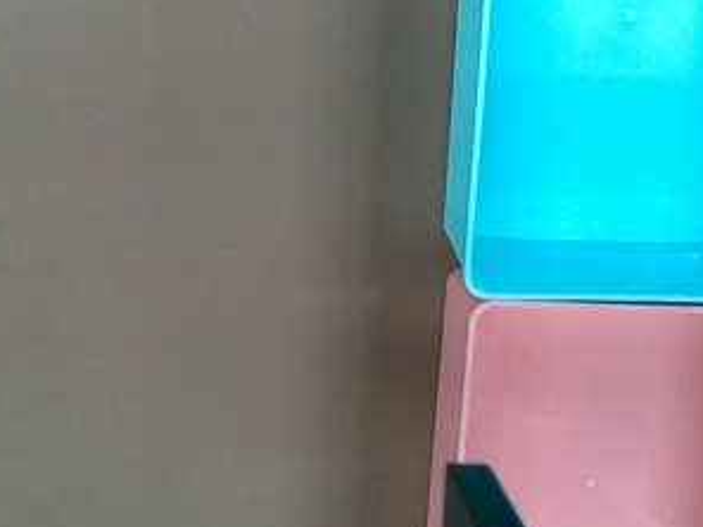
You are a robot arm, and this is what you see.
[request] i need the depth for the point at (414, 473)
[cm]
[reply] That's 68.0 cm.
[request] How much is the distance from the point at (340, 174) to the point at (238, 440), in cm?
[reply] Best guess: 20.1 cm.
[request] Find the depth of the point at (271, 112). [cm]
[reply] Roughly 59.8 cm.
